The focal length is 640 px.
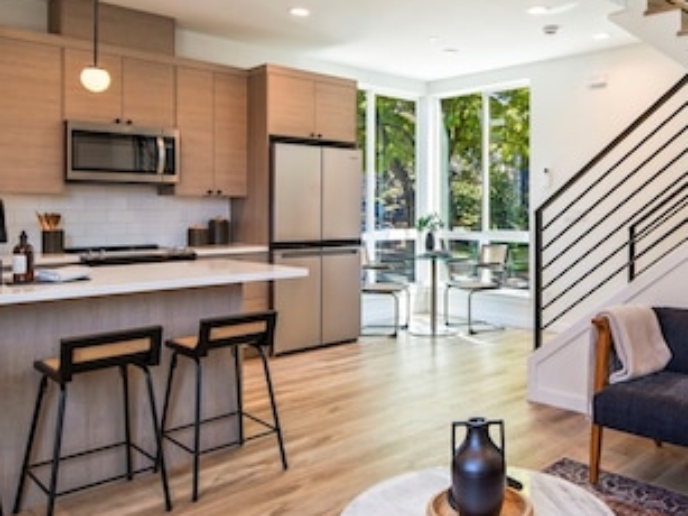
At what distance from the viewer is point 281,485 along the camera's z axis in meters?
3.34

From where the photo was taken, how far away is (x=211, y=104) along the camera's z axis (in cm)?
595

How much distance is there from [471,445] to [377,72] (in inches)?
251

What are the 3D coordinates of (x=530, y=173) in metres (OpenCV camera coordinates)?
(2.10, -0.94, 6.93)

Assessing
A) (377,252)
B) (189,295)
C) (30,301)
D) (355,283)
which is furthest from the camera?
(377,252)

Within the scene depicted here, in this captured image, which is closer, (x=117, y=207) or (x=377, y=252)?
(x=117, y=207)

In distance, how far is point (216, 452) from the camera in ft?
12.6

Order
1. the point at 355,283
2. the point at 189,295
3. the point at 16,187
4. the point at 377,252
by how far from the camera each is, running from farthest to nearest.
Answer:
the point at 377,252 > the point at 355,283 > the point at 16,187 > the point at 189,295

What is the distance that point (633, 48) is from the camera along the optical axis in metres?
5.75

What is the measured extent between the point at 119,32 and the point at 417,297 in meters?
4.38

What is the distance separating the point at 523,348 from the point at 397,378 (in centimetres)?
154

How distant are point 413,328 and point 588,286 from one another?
192 cm

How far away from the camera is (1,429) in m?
3.30

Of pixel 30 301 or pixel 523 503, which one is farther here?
pixel 30 301

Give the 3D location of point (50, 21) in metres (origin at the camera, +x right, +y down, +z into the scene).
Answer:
(-2.18, -1.83, 5.36)

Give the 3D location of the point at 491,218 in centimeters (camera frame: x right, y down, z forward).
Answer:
(180, -47, 751)

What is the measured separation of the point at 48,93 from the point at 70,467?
2.93 m

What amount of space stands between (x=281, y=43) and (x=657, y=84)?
12.0 ft

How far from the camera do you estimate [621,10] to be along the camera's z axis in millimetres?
4537

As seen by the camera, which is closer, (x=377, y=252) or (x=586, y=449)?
(x=586, y=449)

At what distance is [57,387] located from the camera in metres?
3.41

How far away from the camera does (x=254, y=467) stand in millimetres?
3589

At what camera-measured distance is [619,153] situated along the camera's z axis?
5928 millimetres
